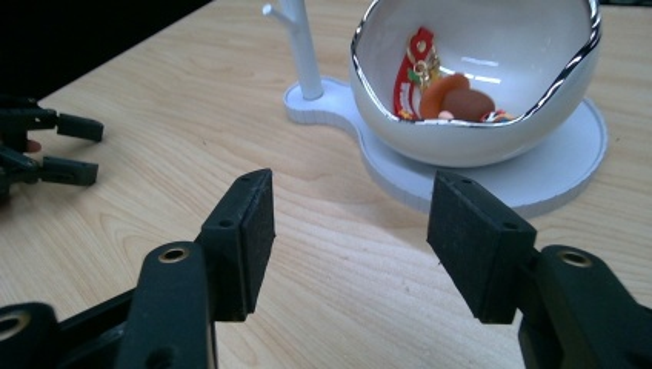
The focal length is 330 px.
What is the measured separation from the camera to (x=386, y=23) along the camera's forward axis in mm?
234

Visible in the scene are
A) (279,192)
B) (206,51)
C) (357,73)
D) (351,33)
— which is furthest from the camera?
(206,51)

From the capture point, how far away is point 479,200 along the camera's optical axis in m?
0.085

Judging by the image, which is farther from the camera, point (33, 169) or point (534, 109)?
point (33, 169)

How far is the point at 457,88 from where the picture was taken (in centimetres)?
22.0

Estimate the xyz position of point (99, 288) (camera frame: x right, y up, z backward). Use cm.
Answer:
(-15.9, -7.3, -23.3)

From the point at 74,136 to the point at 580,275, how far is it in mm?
436

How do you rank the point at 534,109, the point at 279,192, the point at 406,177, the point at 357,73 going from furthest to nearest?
the point at 279,192 > the point at 406,177 > the point at 357,73 > the point at 534,109

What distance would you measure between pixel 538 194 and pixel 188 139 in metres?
0.304

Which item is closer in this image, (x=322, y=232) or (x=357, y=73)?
(x=357, y=73)

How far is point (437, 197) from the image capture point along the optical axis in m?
0.100

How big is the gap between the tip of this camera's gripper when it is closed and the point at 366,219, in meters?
0.119

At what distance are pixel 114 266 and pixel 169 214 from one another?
0.053 m

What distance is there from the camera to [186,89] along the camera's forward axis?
1.340ft

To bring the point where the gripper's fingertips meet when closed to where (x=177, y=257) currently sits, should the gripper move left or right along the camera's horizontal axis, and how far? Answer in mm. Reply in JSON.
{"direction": "left", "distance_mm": 40}

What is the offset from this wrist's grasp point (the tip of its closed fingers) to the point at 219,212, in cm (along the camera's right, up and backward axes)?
(-3.4, 0.2, 3.3)

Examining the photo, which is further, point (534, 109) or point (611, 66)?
point (611, 66)

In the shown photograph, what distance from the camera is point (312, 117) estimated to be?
0.307 meters

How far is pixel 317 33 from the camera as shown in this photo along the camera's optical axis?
0.445 metres

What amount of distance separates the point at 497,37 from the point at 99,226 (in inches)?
13.44

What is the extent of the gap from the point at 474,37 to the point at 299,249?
199mm

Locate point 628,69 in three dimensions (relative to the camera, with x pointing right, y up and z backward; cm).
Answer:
(25.4, 9.7, -27.7)

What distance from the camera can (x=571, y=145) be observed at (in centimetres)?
21.9

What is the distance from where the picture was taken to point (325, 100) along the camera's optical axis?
31.0 cm

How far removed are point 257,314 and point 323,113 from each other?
0.587 ft

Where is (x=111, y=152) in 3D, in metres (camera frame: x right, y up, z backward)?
(-0.223, 0.034, -0.347)

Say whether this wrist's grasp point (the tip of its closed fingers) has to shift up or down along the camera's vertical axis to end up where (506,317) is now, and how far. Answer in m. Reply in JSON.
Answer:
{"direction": "down", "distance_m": 0.023}
